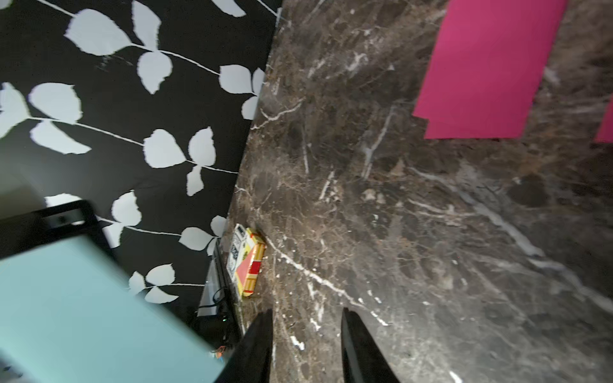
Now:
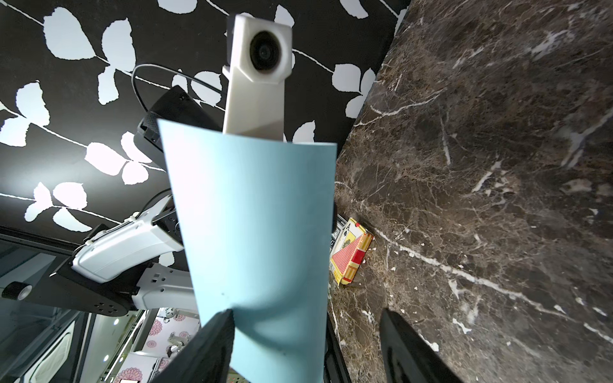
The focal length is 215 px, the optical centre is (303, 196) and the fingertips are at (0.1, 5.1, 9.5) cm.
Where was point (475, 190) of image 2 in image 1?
[321, 198]
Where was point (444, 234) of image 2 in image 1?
[305, 240]
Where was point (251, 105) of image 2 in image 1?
out of view
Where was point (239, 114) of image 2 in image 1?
out of view
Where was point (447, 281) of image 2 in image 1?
[307, 284]
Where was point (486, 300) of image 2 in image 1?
[327, 298]
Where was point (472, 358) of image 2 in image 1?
[321, 352]
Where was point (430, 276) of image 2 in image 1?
[298, 281]
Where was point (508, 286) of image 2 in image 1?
[338, 285]
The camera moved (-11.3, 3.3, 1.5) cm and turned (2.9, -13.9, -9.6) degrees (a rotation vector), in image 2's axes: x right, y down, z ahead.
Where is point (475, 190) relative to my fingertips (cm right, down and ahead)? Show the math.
Same point in image 1: (321, 198)
Lens distortion: small
Without the rotation = (321, 198) rotated by (-2.9, 13.9, 9.6) degrees = (374, 217)
Disparity in x = 374 - 475 = -101 px
Pixels from centre = 374 - 303 = 71 px
Depth = (focal length × move right - pixels from centre × move ahead) / disparity = (215 × (-11.3) - 71 × 1.5) / (-101) = (-2429.5 - 106.5) / (-101) = -2536 / (-101) = 25.1 cm
Right of the camera ≈ 20.2 cm
Down from the camera ≈ -0.8 cm
Offset = (right, down, depth) - fingertips = (20.2, -0.8, 25.1) - (0.1, 5.1, 9.5) = (20.1, -5.9, 15.6) cm
Would the fingertips close on that exact spot? no
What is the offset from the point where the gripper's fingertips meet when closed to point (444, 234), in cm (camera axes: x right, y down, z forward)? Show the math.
Same point in image 1: (305, 240)
Lens distortion: small
Without the rotation = (305, 240) rotated by (-2.9, 13.9, 9.6) degrees = (350, 257)
Disparity in x = 350 - 444 = -94 px
Pixels from centre = 350 - 303 = 47 px
Depth = (focal length × move right - pixels from centre × move ahead) / disparity = (215 × (-11.3) - 47 × 1.5) / (-94) = (-2429.5 - 70.5) / (-94) = -2500 / (-94) = 26.6 cm
Right of the camera ≈ 17.5 cm
Down from the camera ≈ 4.3 cm
Offset = (right, down, depth) - fingertips = (17.5, 4.3, 26.6) - (0.1, 5.1, 9.5) = (17.4, -0.8, 17.1) cm
Would the fingertips close on that exact spot? no
